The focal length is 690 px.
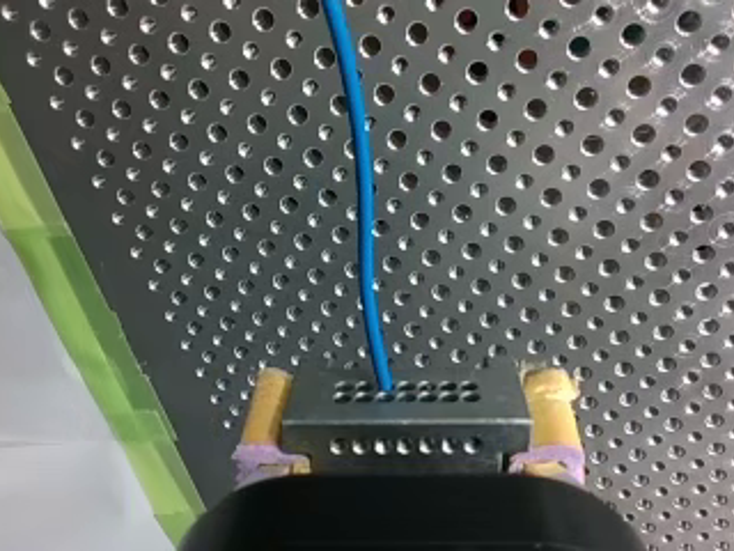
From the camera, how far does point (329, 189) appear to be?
1.057 ft

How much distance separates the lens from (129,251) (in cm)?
36.5

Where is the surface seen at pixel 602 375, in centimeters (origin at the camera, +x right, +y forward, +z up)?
(12.0, 34.5, -5.1)

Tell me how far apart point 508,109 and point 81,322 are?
26.5 cm

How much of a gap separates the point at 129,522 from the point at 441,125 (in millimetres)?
370

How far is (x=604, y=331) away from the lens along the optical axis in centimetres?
33.1

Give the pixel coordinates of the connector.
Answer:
(402, 418)

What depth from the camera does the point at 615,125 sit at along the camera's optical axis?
0.917 feet

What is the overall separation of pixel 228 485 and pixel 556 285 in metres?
0.255

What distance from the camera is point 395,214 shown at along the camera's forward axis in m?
0.320

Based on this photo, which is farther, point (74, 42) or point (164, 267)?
point (164, 267)

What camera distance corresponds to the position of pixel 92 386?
427mm

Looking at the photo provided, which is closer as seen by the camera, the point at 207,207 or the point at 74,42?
the point at 74,42

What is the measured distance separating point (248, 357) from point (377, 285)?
0.299 ft

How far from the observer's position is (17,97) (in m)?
0.331

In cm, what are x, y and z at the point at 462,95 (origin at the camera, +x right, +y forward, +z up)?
(3.9, 28.6, 7.4)

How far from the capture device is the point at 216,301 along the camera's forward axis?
0.370 metres
